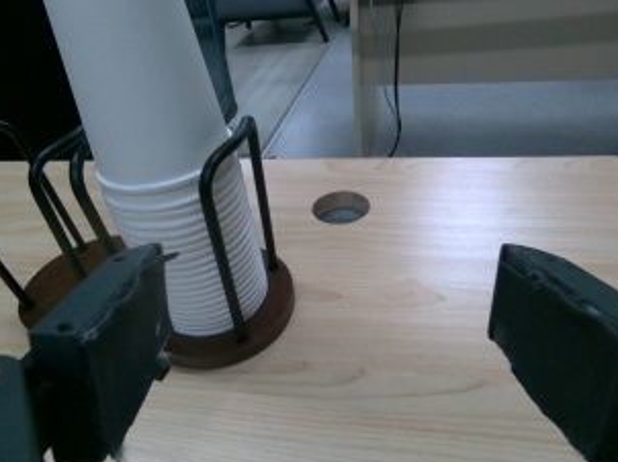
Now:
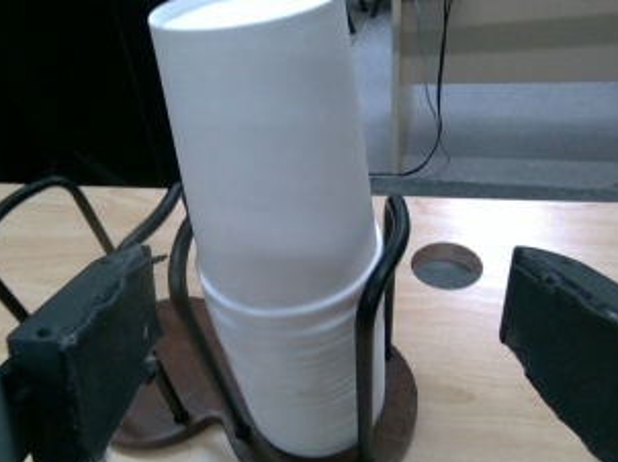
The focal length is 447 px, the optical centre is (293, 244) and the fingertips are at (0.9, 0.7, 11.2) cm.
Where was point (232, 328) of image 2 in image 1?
[119, 208]
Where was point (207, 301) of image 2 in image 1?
[102, 193]
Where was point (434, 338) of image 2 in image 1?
[319, 258]
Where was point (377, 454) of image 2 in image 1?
[254, 332]
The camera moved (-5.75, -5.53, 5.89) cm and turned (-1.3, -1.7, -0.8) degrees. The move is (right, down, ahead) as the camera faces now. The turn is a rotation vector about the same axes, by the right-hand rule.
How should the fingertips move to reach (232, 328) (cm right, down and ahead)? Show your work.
Match in image 1: (119, 208)
Lens distortion: small
Corrected for the turn = (119, 208) rotated by (1.3, 1.7, 0.8) degrees = (134, 196)
Disparity in y = 196 − 328 = -132 px
Pixels from centre = 196 − 244 = -48 px
Depth = (focal length × move down − pixels from centre × move ahead) ÷ disparity = (447 × (-5.53) − (-48) × 5.89) ÷ (-132) = (-2471.91 − (-282.72)) ÷ (-132) = -2189.19 ÷ (-132) = 16.6 cm
Right of the camera = (x − centre x) × depth ÷ focal length = (232 − 293) × 16.6 ÷ 447 = -2.3 cm
Down from the camera = (y − centre y) × depth ÷ focal length = (328 − 244) × 16.6 ÷ 447 = 3.1 cm
Offset = (right, down, depth) − fingertips = (-2.3, 3.1, 16.6) − (0.9, 0.7, 11.2) = (-3.2, 2.4, 5.4) cm
Between the fingers? no
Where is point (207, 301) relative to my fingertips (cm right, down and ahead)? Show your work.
Match in image 1: (102, 193)
Lens distortion: small
Corrected for the turn = (102, 193) rotated by (1.3, 1.7, 0.8) degrees = (118, 181)
Disparity in y = 181 − 301 = -120 px
Pixels from centre = 181 − 244 = -63 px
Depth = (focal length × move down − pixels from centre × move ahead) ÷ disparity = (447 × (-5.53) − (-63) × 5.89) ÷ (-120) = (-2471.91 − (-371.07)) ÷ (-120) = -2100.84 ÷ (-120) = 17.5 cm
Right of the camera = (x − centre x) × depth ÷ focal length = (207 − 293) × 17.5 ÷ 447 = -3.4 cm
Down from the camera = (y − centre y) × depth ÷ focal length = (301 − 244) × 17.5 ÷ 447 = 2.2 cm
Offset = (right, down, depth) − fingertips = (-3.4, 2.2, 17.5) − (0.9, 0.7, 11.2) = (-4.3, 1.5, 6.3) cm
Between the fingers? no
